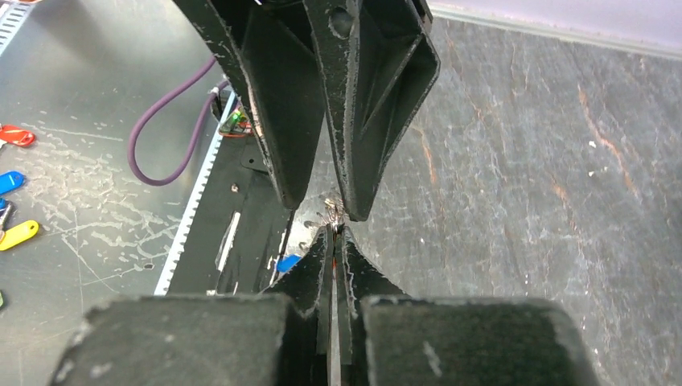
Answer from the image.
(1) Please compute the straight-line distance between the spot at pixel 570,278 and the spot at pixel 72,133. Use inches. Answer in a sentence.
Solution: A straight line from the spot at pixel 570,278 to the spot at pixel 72,133 would be 25.9 inches long.
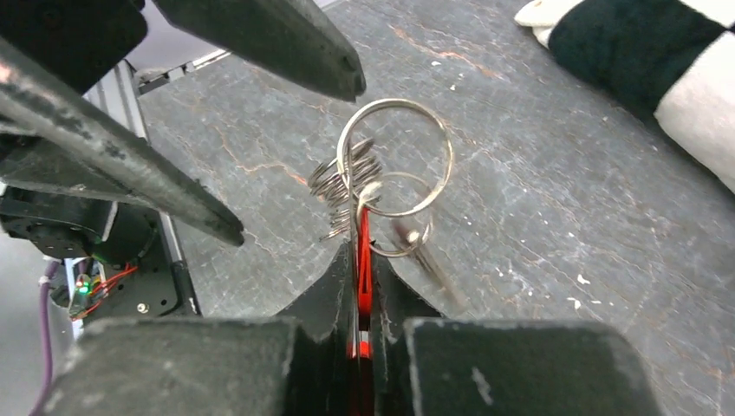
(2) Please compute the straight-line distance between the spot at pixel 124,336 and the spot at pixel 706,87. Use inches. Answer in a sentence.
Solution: A straight line from the spot at pixel 124,336 to the spot at pixel 706,87 would be 16.5 inches long.
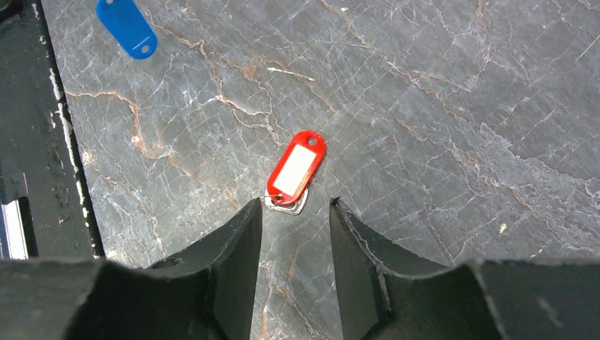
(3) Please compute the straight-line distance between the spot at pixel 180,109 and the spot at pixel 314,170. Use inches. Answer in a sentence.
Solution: A straight line from the spot at pixel 180,109 to the spot at pixel 314,170 would be 4.1 inches long.
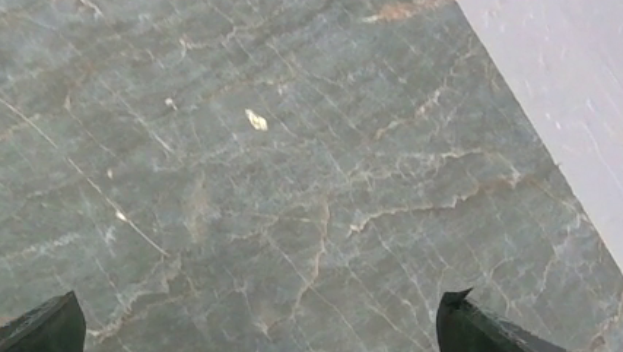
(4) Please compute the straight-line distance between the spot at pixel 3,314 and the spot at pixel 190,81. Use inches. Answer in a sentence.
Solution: A straight line from the spot at pixel 3,314 to the spot at pixel 190,81 would be 4.5 inches long.
